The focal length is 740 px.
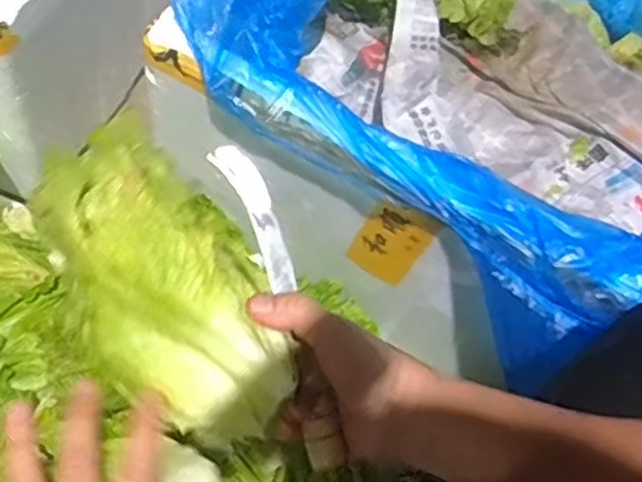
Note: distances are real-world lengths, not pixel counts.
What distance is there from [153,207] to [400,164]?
0.251 meters

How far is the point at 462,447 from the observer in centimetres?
41.1

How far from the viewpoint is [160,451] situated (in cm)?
39.1

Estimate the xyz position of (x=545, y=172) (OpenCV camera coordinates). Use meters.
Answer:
(0.221, -0.069, 0.753)

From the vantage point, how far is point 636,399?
51.5 centimetres

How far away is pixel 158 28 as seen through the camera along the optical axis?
2.145ft

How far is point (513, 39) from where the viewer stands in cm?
82.2

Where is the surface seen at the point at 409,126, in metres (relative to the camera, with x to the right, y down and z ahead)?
(0.085, -0.114, 0.736)

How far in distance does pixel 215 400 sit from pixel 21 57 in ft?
1.504

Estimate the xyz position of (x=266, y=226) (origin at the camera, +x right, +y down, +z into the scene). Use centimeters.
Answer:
(-3.6, -0.9, 47.0)

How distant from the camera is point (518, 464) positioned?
15.82 inches

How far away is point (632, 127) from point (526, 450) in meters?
0.487

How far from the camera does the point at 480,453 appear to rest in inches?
16.08

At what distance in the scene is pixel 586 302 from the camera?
0.595 metres

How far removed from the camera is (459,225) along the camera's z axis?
606 millimetres
